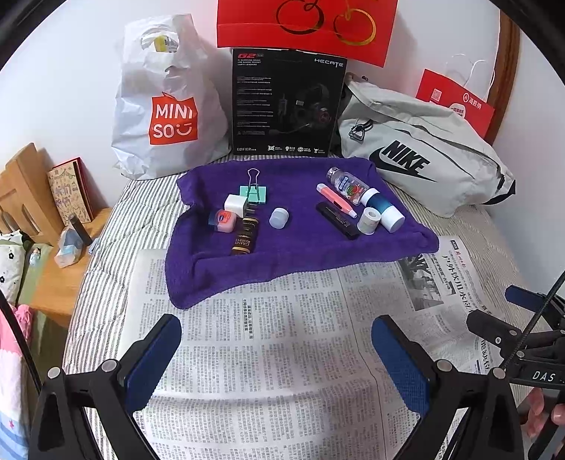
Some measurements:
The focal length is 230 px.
| closer to camera (the purple towel near [299, 250] vs the pale blue cap near [279, 218]) | the purple towel |
| camera-nearest of the small red-lidded jar near [223, 220] and the teal binder clip near [253, 192] | the small red-lidded jar |
| distance from camera to the white charger cube near [235, 205] | 317 millimetres |
| the tape roll near [368, 221] depth estimate | 319 millimetres |
| Euclidean the point at [162, 149]–the black headset box near [288, 104] | 247 millimetres |
| the point at [289, 384]-to-dark gold-lettered tube near [244, 236] depth gap | 109 millimetres |
